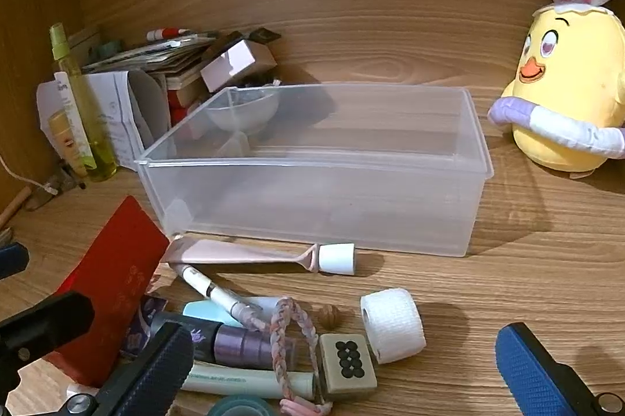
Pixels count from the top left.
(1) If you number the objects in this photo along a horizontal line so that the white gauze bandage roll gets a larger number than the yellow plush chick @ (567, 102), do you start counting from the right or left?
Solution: Right
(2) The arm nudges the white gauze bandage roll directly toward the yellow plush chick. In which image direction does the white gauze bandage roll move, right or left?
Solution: Right
